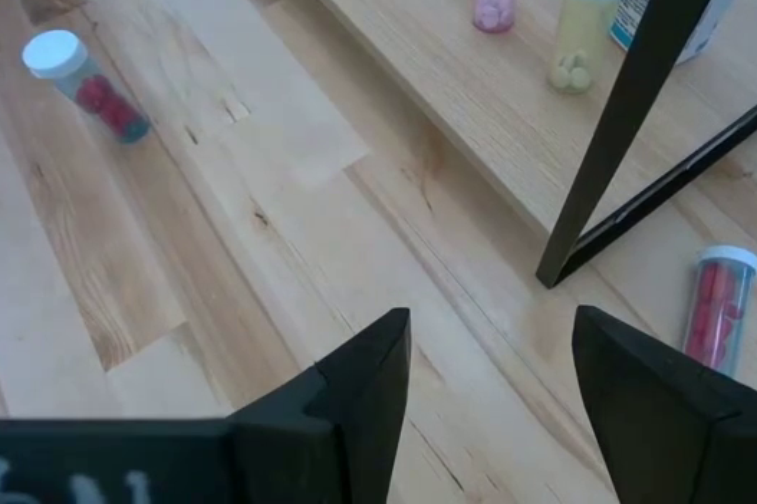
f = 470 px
axial distance tip to the pink vial at (728, 264)	0.108 m
lateral correction for the white cap at (56, 53)	left
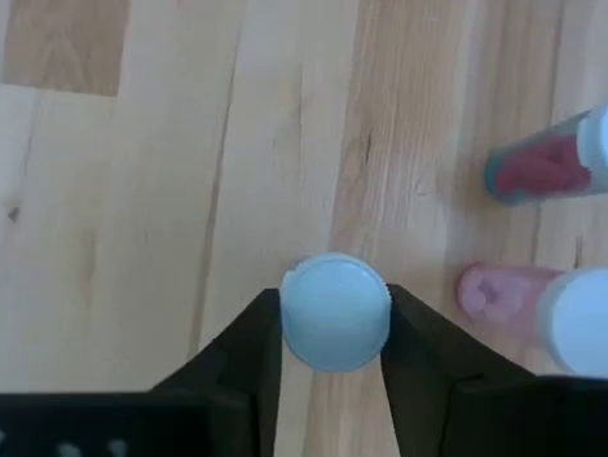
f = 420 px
lateral correction for the bottle at (585, 311)	right
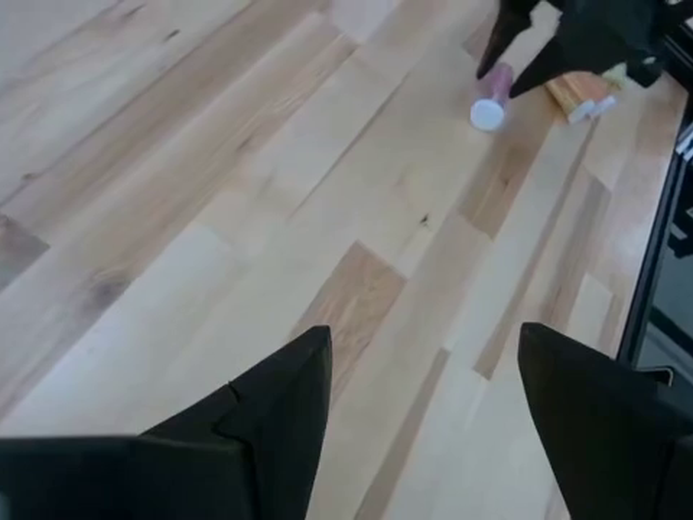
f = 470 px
lateral correction for the small bottle at (488, 109)	right
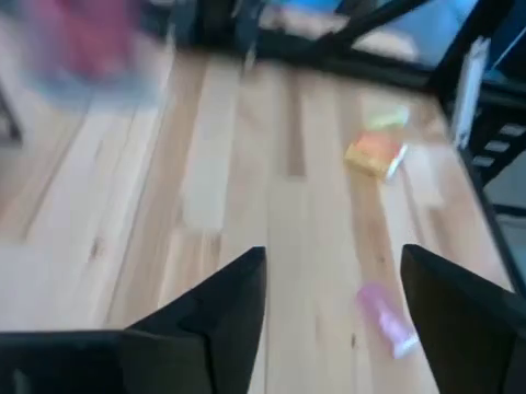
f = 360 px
lateral correction for the pink bottle at (397, 328)	right
